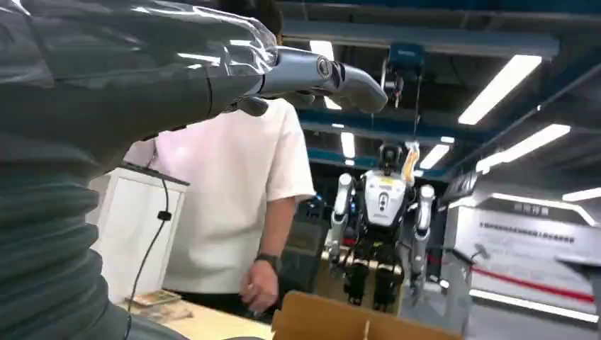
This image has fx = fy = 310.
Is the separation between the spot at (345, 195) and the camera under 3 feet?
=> No
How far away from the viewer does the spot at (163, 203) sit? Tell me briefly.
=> Approximately 2.2 feet.
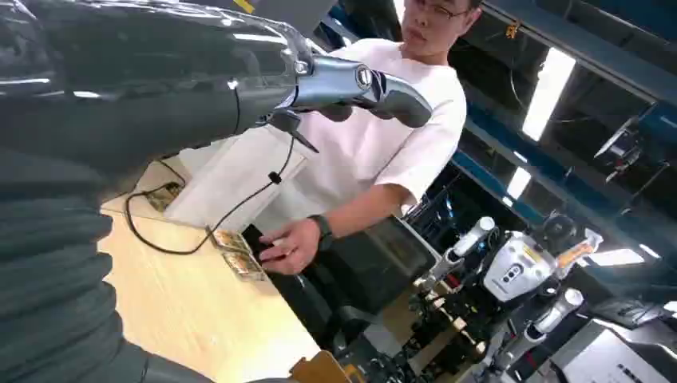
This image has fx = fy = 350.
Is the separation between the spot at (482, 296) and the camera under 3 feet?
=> No
